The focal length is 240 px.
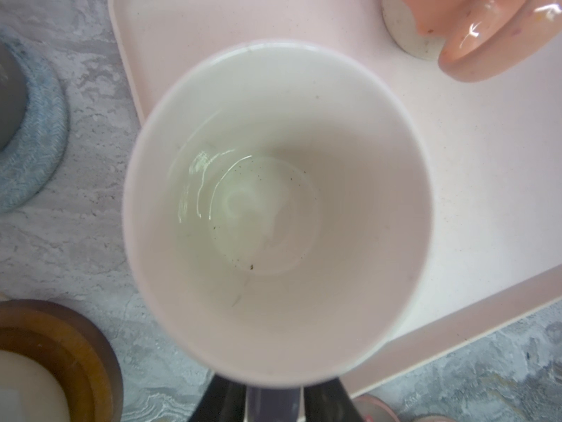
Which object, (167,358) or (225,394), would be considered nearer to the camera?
(225,394)

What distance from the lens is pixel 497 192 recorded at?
6.94 inches

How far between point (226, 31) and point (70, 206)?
0.138 metres

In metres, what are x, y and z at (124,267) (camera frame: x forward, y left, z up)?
(0.140, 0.094, -0.031)

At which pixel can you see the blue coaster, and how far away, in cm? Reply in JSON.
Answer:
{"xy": [43, 146], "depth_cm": 12.9}

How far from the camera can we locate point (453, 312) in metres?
0.169

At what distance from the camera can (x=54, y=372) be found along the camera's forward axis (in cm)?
12.4

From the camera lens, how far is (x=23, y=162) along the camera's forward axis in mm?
127

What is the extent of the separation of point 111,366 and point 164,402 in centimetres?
3.7

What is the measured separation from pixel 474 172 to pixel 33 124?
0.282 meters

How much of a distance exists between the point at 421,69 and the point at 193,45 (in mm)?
156

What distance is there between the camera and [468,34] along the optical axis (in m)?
0.118

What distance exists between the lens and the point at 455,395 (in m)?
0.171

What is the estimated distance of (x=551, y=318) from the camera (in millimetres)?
184

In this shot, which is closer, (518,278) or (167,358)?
(167,358)

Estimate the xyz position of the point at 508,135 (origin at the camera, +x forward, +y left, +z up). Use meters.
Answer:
(0.179, -0.168, 0.052)

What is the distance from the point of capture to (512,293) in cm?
17.4

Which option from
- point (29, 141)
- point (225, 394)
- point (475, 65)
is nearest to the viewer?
point (225, 394)
